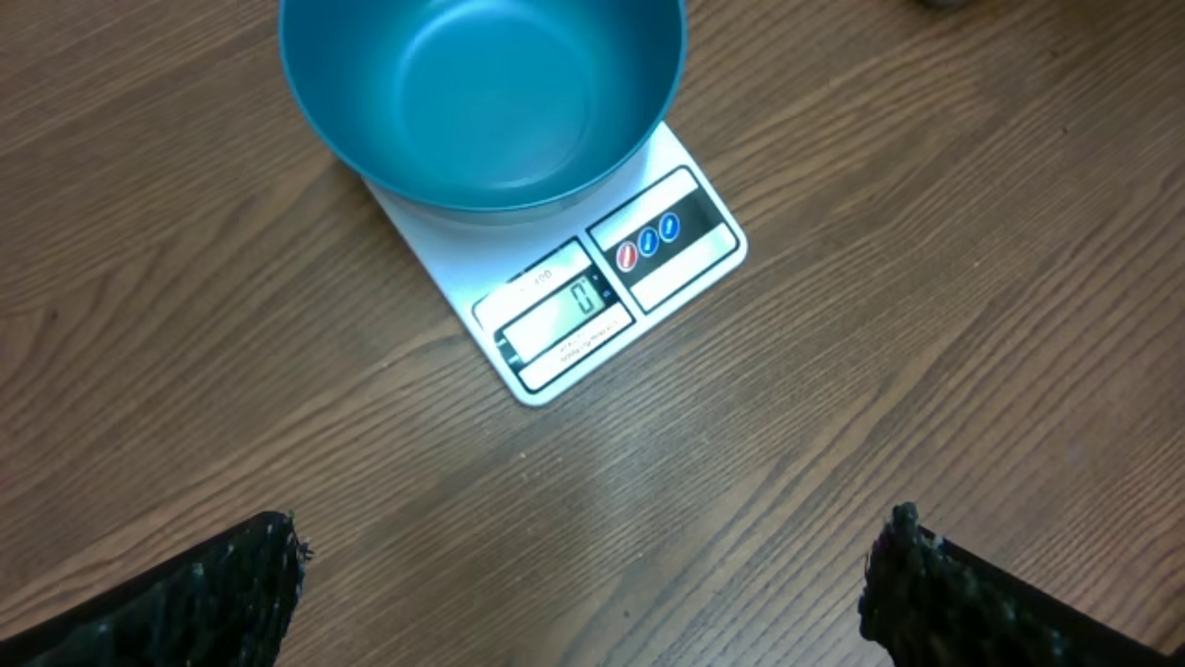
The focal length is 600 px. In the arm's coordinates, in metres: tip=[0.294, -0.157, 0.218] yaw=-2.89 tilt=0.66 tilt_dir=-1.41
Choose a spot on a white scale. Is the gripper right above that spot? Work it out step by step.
White scale: at (565, 280)
Going straight down, the gripper lands at: (563, 485)
Error right in the image ~ -0.001 m
Error up in the image ~ 0.105 m
Image right, in the arm's axes = (cos(yaw), sin(yaw)) = (cos(-2.89), sin(-2.89)) = (-0.969, -0.249)
Image up, in the arm's axes = (-sin(yaw), cos(yaw)) = (0.249, -0.969)
Move = error right * image right + error up * image up = -0.001 * (-0.969, -0.249) + 0.105 * (0.249, -0.969) = (0.027, -0.101) m
New position = tip + move = (0.294, -0.157) + (0.027, -0.101) = (0.321, -0.258) m
Length of the move = sqrt(0.027**2 + (-0.101)**2) = 0.105 m
Lined up (within 0.02 m)? 0.105 >= 0.02, so no
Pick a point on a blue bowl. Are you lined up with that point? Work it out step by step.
Blue bowl: at (484, 102)
Going straight down, the gripper lands at: (563, 485)
Error right in the image ~ -0.045 m
Error up in the image ~ 0.192 m
Image right, in the arm's axes = (cos(yaw), sin(yaw)) = (cos(-2.89), sin(-2.89)) = (-0.969, -0.249)
Image up, in the arm's axes = (-sin(yaw), cos(yaw)) = (0.249, -0.969)
Move = error right * image right + error up * image up = -0.045 * (-0.969, -0.249) + 0.192 * (0.249, -0.969) = (0.091, -0.175) m
New position = tip + move = (0.294, -0.157) + (0.091, -0.175) = (0.385, -0.332) m
Length of the move = sqrt(0.091**2 + (-0.175)**2) = 0.197 m
Lined up (within 0.02 m)? 0.197 >= 0.02, so no
